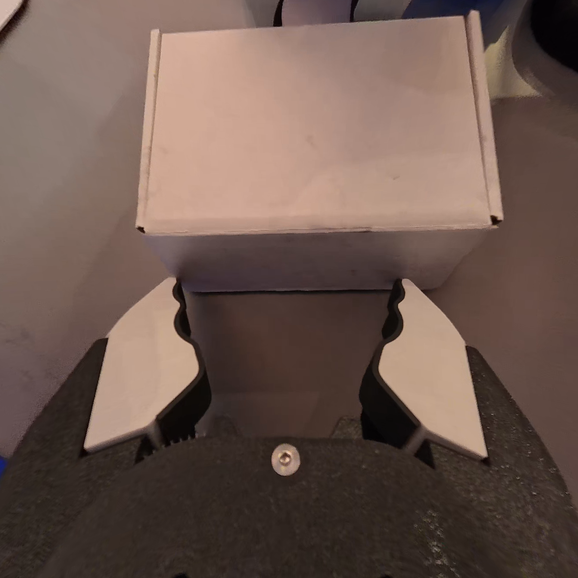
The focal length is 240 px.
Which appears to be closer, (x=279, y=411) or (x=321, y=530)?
(x=321, y=530)

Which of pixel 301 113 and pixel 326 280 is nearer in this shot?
pixel 301 113

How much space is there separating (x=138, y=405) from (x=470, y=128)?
0.155 meters

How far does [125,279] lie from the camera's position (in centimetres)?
15.6

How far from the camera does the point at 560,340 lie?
0.467ft

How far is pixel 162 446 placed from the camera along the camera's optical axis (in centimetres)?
6.1

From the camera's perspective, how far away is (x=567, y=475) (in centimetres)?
13.1

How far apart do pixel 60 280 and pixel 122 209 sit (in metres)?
0.060

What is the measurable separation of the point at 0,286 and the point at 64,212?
62 mm

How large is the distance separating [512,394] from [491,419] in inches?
4.42

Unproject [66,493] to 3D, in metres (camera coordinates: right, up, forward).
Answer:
(-0.043, -0.040, 0.047)

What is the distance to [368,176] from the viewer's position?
100 millimetres

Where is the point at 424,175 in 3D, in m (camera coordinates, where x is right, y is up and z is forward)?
(0.055, 0.046, 0.099)

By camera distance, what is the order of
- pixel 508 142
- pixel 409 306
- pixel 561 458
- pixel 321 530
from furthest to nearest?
pixel 508 142
pixel 561 458
pixel 409 306
pixel 321 530

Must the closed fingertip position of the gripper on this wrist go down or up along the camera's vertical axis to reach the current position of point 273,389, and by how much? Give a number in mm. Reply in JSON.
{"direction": "down", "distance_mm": 68}

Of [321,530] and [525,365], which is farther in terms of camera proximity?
[525,365]

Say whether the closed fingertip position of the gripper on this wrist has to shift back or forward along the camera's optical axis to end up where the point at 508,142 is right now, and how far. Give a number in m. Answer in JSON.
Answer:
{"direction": "forward", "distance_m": 0.020}

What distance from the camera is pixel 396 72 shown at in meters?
0.108

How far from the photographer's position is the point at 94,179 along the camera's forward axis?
168mm

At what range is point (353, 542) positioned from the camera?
0.040 m

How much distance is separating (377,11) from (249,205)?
116 mm

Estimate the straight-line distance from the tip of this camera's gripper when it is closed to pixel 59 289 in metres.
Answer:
0.147

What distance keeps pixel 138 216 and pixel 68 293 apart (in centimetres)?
10.2

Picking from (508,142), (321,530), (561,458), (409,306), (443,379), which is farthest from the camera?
(508,142)

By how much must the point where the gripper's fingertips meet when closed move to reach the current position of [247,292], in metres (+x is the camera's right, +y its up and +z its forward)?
(-0.025, -0.011, 0.009)

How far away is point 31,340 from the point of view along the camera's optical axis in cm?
15.1

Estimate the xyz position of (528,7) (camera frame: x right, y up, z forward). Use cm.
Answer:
(17.7, 20.8, 18.0)
